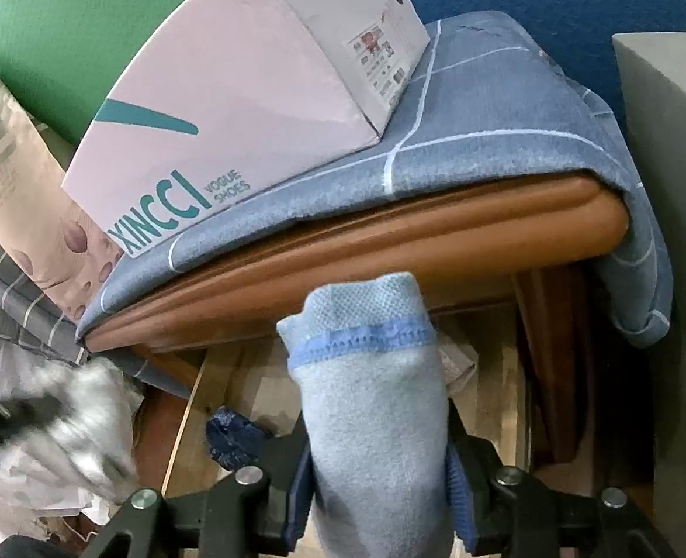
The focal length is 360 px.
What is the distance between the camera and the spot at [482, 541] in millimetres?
55
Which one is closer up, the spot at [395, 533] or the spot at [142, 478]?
spot at [395, 533]
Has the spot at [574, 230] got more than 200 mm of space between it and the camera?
no
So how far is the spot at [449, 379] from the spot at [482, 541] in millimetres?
227
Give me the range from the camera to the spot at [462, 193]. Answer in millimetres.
103
